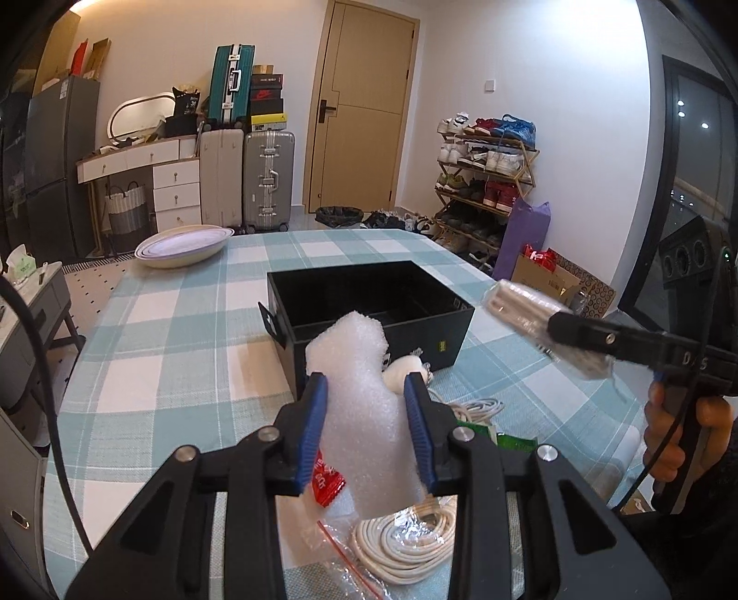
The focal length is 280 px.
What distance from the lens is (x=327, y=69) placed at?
1.758m

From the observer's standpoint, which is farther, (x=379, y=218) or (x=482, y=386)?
(x=379, y=218)

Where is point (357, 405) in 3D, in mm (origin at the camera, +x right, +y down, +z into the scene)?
(-4, 40, 111)

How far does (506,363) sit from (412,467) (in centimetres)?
26.3

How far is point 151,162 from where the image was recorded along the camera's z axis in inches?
49.84

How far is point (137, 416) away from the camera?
176mm

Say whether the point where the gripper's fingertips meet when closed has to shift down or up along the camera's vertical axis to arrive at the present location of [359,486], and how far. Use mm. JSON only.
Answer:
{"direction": "down", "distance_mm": 38}

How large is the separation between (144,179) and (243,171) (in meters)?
0.805

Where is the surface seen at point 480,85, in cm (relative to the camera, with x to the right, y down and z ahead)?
(82.7, -162.4, 147.8)

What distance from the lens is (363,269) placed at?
324mm

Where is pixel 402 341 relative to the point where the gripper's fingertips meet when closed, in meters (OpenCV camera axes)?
(0.030, -0.006, 0.107)

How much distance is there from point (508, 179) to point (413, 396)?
1613 mm

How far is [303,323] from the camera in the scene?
324mm

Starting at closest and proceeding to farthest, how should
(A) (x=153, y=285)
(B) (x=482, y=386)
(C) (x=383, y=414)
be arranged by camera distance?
(C) (x=383, y=414) < (B) (x=482, y=386) < (A) (x=153, y=285)

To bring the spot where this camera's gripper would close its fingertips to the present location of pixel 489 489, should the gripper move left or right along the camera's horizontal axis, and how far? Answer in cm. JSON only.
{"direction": "right", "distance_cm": 3.0}

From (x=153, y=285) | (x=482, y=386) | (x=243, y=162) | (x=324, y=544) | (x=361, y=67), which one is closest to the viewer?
(x=324, y=544)

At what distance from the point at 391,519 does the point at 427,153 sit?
261.9 centimetres

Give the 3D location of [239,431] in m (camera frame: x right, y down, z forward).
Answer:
(-0.103, 0.100, 0.195)

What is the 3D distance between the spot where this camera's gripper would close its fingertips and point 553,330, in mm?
108

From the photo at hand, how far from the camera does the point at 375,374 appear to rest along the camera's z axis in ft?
0.400

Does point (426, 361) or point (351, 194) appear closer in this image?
point (426, 361)

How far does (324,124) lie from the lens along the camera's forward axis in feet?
6.759

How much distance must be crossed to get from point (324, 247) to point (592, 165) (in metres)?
1.488

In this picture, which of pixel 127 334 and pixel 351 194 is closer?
pixel 127 334

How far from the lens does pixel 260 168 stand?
5.377 ft

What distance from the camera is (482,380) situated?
285 mm

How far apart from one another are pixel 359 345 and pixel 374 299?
22.7cm
